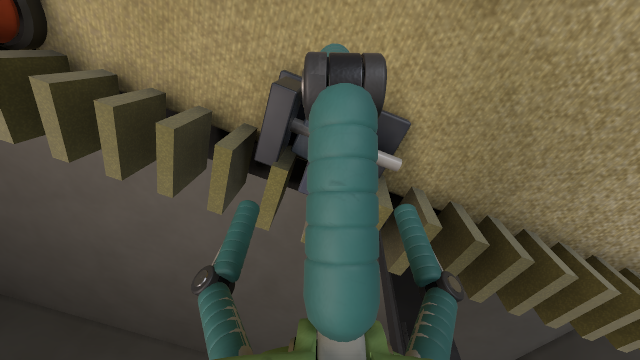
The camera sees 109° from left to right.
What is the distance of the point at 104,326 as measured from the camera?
2385mm

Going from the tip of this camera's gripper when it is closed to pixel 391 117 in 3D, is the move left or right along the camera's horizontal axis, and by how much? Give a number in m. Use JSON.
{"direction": "right", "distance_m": 0.067}

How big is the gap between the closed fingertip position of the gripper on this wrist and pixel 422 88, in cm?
15.9

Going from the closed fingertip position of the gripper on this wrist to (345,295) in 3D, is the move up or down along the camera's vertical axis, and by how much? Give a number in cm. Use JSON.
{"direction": "down", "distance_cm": 2.2}

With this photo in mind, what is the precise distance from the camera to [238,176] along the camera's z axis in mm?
258

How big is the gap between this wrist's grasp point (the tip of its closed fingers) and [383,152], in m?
0.118

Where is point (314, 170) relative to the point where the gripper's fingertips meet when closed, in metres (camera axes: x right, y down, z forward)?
(-0.006, 0.002, -0.089)

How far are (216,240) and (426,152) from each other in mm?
1617

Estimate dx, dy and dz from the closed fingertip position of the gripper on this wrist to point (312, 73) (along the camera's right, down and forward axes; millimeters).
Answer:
(-6, -16, -88)

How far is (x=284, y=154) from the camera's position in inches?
9.22

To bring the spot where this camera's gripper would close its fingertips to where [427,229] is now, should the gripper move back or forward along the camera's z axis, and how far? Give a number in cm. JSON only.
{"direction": "forward", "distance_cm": 9.6}

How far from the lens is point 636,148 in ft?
0.760

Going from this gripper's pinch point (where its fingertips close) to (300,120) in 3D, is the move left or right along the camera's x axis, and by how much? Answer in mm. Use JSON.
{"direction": "left", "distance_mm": 24}

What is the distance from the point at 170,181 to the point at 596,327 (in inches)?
20.33

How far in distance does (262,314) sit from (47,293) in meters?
2.127

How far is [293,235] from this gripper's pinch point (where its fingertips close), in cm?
140.0

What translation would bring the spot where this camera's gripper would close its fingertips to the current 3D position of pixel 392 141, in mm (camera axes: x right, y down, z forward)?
(71, -36, 111)

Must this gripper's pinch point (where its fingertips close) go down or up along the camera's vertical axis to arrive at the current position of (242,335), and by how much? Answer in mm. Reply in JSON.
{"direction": "down", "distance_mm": 62}

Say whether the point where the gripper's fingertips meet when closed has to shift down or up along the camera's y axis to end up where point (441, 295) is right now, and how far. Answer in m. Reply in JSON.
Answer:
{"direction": "down", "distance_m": 0.056}

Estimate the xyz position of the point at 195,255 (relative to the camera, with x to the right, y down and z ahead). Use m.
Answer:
(-0.909, 0.551, 1.678)
